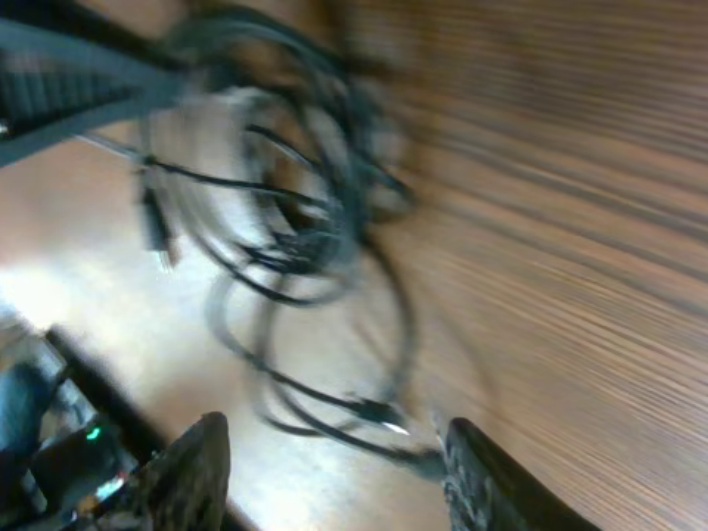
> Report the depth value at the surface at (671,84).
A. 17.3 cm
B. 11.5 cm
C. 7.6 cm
B. 11.5 cm
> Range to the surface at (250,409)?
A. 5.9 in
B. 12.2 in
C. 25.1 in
B. 12.2 in
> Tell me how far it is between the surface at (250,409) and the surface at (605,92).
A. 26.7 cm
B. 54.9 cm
A. 26.7 cm
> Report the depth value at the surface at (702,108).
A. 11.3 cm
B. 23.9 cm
A. 11.3 cm
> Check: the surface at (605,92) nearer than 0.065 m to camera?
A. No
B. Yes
A. No
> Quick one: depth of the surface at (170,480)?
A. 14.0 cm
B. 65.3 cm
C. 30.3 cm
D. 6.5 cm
D. 6.5 cm
